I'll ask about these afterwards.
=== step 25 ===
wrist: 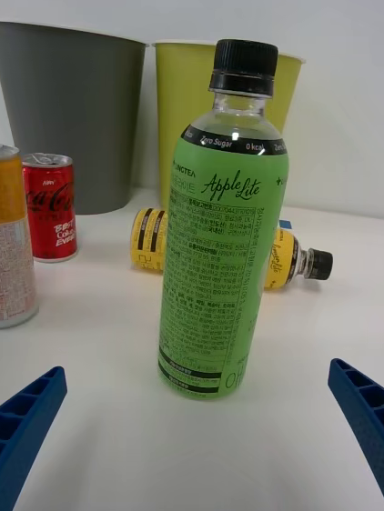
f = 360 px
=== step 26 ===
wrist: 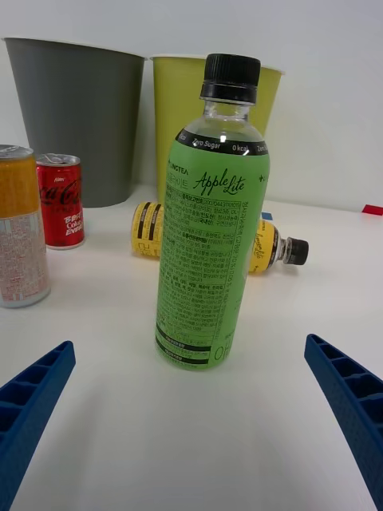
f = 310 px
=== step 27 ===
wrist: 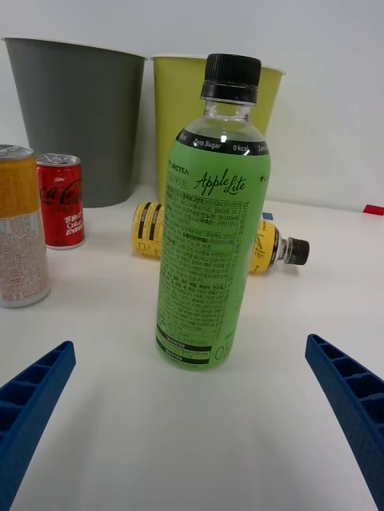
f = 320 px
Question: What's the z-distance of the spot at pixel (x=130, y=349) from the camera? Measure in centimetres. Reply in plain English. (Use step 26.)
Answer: The camera sees the spot at pixel (x=130, y=349) at a depth of 25.2 cm.

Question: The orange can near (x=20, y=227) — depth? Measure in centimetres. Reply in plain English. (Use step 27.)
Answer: The orange can near (x=20, y=227) has a depth from the camera of 24.8 cm.

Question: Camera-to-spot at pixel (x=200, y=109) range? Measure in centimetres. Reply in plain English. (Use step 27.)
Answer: The estimated depth of the spot at pixel (x=200, y=109) from the camera is 42.7 cm.

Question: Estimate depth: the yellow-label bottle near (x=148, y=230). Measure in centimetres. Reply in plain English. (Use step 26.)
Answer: The yellow-label bottle near (x=148, y=230) has a depth from the camera of 35.7 cm.

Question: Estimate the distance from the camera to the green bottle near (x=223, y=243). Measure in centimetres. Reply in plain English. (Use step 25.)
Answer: From the look of it, the green bottle near (x=223, y=243) is 18.1 cm from the camera.

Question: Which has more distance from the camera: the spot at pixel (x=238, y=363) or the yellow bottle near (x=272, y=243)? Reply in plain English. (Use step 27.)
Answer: Of the pair the yellow bottle near (x=272, y=243) and the spot at pixel (x=238, y=363), the one farther out is the yellow bottle near (x=272, y=243).

